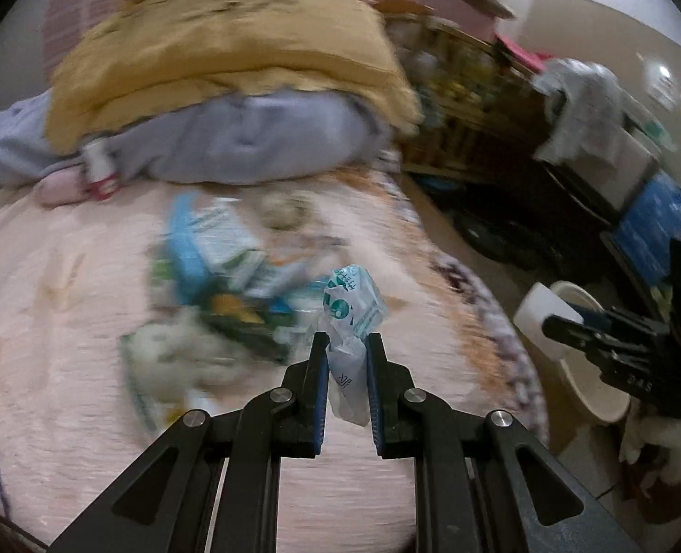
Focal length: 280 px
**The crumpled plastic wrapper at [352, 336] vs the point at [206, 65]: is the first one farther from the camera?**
No.

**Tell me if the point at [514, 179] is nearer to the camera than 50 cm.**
No.

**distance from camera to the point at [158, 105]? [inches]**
11.6 in.

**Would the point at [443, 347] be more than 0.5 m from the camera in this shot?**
No.

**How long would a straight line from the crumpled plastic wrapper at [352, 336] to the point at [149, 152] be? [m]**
0.421 m.

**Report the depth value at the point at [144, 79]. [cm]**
26.7 cm.

